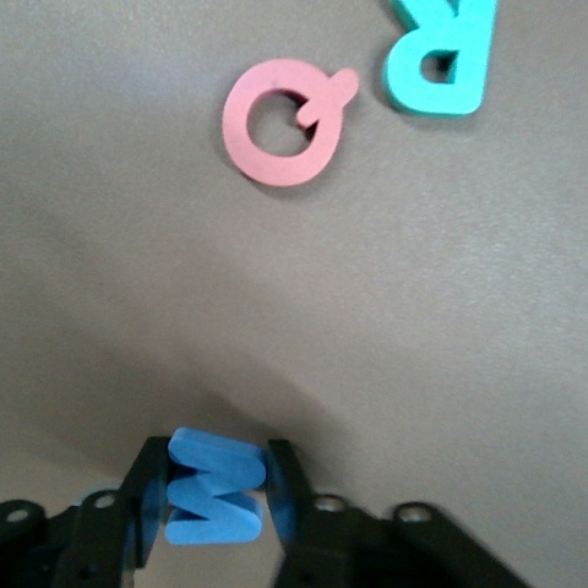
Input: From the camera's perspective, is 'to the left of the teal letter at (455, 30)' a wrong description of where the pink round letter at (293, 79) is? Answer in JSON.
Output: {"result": "no"}
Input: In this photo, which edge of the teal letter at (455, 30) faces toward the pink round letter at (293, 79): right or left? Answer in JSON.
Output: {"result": "left"}
